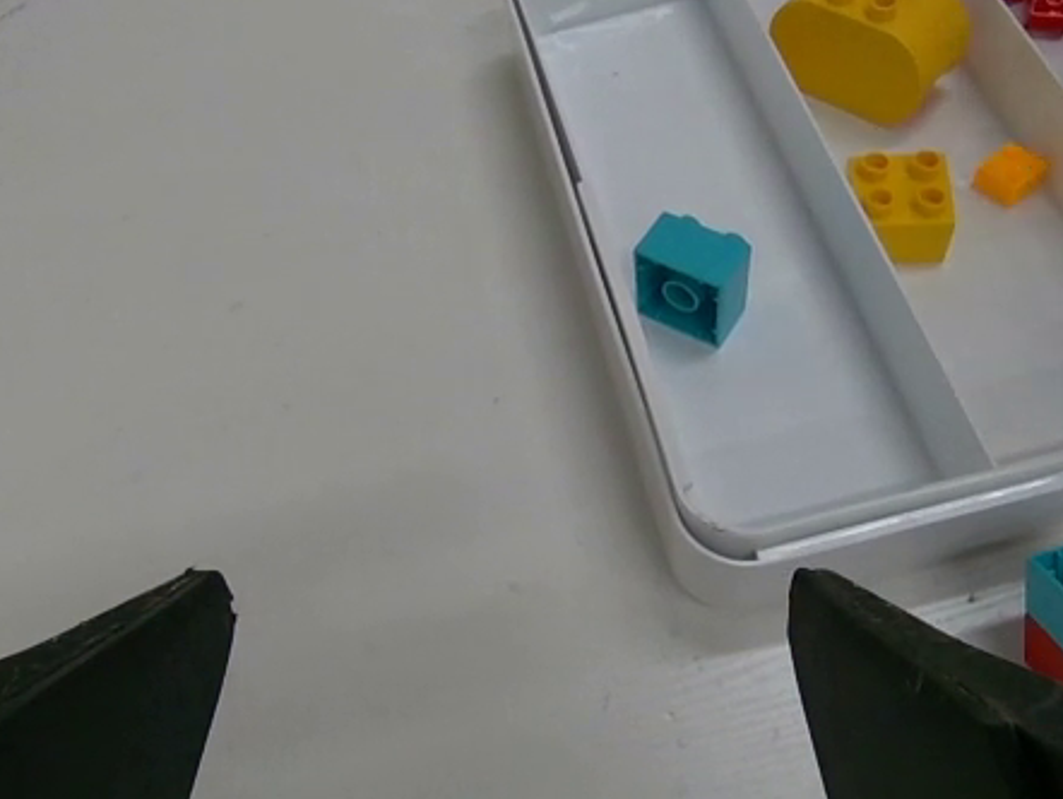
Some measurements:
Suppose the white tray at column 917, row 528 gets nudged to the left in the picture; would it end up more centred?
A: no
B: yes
B: yes
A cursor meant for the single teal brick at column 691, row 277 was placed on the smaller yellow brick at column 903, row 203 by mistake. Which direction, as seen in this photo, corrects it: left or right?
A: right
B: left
B: left
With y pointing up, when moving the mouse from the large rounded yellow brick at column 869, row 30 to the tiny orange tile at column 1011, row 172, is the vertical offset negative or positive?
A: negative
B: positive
A: negative
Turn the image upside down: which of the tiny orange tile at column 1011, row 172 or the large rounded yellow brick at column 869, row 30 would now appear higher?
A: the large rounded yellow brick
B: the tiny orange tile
B: the tiny orange tile
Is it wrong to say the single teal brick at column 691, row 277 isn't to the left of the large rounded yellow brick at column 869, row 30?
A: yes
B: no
A: yes
